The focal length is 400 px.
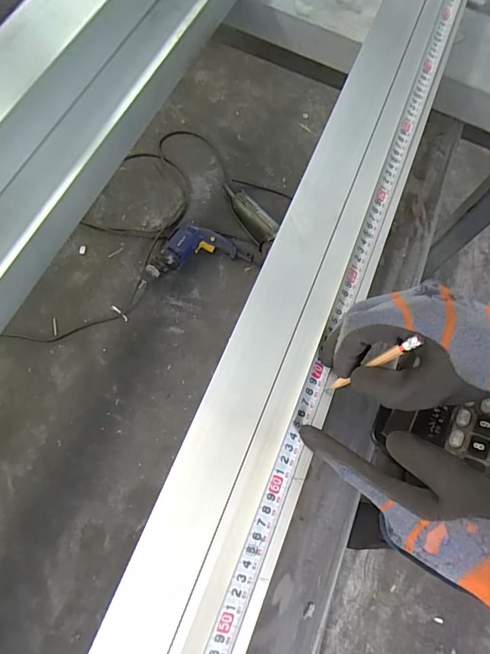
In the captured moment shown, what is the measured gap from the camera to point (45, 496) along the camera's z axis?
3.001 ft

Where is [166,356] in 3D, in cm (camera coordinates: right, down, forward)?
(-20.2, 7.5, 103.9)

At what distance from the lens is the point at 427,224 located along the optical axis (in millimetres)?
523

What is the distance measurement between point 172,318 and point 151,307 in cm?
6.3

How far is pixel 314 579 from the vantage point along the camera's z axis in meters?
0.389

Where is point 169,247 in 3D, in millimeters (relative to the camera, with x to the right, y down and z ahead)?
(-198, -209, 1058)

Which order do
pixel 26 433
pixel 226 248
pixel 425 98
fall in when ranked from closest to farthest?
pixel 425 98 < pixel 26 433 < pixel 226 248

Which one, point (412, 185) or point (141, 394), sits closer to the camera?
point (412, 185)

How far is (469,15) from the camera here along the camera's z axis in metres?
0.561

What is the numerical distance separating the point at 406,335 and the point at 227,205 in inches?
38.95

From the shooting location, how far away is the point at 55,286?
1.072 m

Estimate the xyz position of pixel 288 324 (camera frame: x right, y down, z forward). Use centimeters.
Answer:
(3.8, -0.2, 35.4)

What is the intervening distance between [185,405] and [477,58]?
860 millimetres

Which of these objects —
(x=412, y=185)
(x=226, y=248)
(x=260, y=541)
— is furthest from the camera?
(x=226, y=248)

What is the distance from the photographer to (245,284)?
3.690 ft

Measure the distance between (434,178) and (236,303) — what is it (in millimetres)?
643

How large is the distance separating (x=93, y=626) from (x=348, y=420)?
2.619 ft

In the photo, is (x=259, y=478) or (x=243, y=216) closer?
(x=259, y=478)

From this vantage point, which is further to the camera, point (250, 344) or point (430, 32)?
point (430, 32)

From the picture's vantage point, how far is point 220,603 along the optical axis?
0.291 metres

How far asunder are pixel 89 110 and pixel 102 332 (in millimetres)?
675

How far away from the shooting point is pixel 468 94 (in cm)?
53.6

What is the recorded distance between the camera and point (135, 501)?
92.6cm
